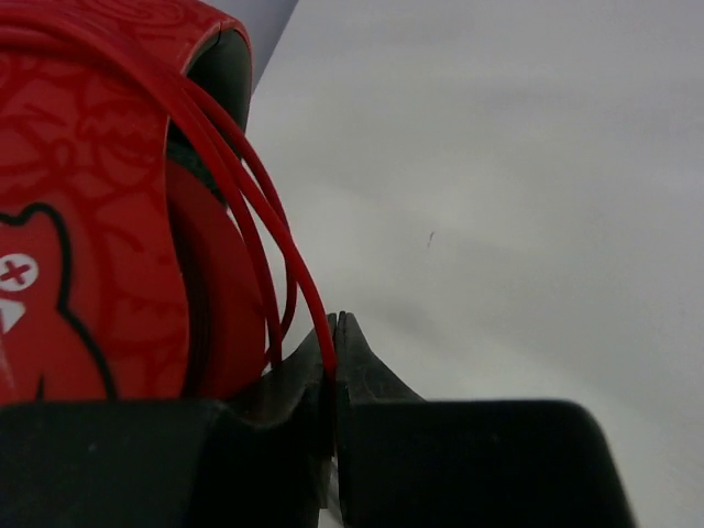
I need to center on the spot at (x=99, y=253). Shift left or right? Answer: Left.
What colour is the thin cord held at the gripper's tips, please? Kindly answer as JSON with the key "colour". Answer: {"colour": "red"}
Along the viewing direction, how far away is the spot at (x=99, y=253)? Answer: 0.084m.
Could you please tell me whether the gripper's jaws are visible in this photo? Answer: Yes, the gripper's jaws are visible along the bottom of the photo.
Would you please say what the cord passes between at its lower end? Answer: The cord passes between the two jaws of the gripper.
